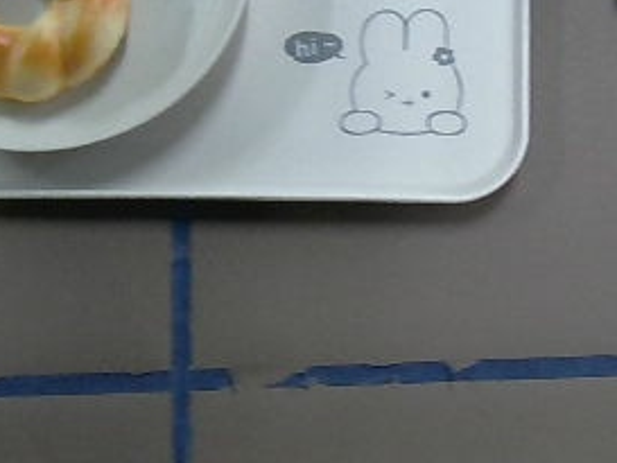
the spot at pixel [466, 319] distance to camera	47.9 centimeters.
measured depth of the spot at pixel [55, 59]	50.7 centimeters.
distance camera to the spot at pixel [44, 147]	50.0 centimeters.
the spot at pixel [98, 437] depth from viewpoint	49.9 centimeters.
est. distance the spot at pixel [10, 317] to the spot at pixel [98, 437]	7.2 centimeters.
d(the spot at pixel [129, 330], the spot at pixel [44, 147])	9.2 centimeters.
